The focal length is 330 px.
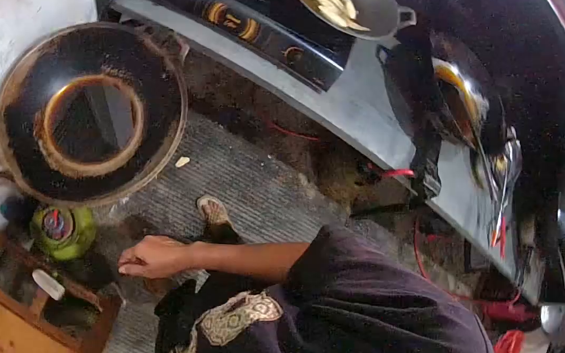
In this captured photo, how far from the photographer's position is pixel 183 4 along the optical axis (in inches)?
31.68

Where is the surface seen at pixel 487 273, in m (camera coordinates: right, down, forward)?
(1.492, 0.647, 1.894)

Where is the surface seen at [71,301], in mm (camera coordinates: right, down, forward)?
(-711, 444, 893)

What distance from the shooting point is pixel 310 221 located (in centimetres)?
155.0

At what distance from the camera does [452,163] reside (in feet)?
3.891

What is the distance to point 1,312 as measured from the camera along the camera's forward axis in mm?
361

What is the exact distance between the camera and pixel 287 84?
0.931m

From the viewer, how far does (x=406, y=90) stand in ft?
3.783

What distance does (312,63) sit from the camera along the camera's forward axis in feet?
2.983

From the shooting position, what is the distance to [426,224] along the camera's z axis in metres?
1.812

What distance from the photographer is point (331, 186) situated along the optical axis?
1.663 m

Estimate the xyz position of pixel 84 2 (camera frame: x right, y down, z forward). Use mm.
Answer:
(-558, -538, 734)
